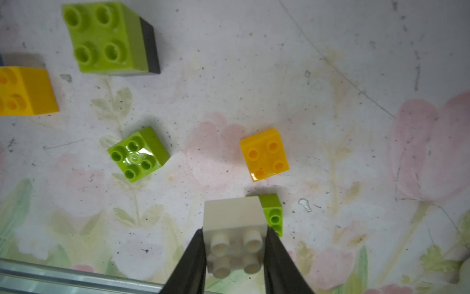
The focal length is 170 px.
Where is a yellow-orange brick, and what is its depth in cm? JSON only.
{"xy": [264, 153], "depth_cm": 13.0}
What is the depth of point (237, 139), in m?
0.15
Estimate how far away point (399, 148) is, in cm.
15.0
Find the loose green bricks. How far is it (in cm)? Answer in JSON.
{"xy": [273, 215], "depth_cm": 14.2}
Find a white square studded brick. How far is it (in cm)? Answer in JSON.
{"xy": [233, 216], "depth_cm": 8.8}
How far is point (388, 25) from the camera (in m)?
0.12
